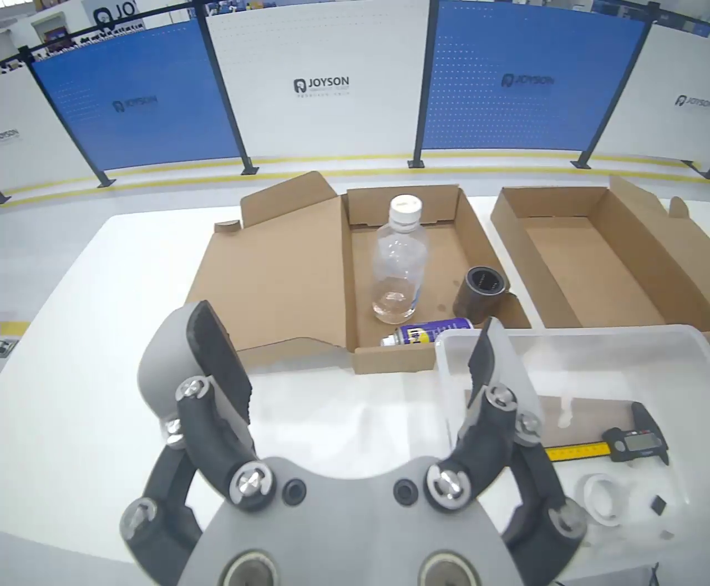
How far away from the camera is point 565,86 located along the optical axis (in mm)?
1742

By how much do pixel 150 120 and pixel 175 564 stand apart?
299.0 centimetres

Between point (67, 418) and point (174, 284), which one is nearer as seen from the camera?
point (67, 418)

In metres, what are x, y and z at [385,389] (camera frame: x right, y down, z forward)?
(0.046, 0.107, 0.335)

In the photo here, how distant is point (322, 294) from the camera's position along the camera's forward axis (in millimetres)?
355

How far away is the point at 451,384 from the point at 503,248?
34.1 cm

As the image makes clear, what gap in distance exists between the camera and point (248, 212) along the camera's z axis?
1.654 feet

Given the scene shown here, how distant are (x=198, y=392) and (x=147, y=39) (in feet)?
8.978

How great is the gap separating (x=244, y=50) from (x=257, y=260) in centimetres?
214.9

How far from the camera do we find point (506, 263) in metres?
0.449

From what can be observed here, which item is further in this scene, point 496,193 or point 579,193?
point 496,193

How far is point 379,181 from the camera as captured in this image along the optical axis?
2124 millimetres

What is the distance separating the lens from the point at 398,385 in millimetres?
336

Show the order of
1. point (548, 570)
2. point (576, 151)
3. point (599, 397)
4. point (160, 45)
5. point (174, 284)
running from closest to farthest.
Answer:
point (548, 570), point (599, 397), point (174, 284), point (160, 45), point (576, 151)

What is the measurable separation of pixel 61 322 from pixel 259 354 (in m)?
0.426

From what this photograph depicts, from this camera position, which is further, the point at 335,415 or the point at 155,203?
the point at 155,203

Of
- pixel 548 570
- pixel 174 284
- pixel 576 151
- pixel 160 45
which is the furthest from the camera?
pixel 576 151

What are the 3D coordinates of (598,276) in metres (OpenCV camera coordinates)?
(0.414, -0.047, 0.420)

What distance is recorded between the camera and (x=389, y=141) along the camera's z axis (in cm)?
215.5

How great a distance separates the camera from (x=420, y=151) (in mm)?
2189

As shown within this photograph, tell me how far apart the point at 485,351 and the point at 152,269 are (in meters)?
0.577

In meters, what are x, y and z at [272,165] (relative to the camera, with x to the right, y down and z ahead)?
(-0.692, -1.250, 2.352)

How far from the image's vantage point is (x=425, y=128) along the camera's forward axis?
2.070 metres
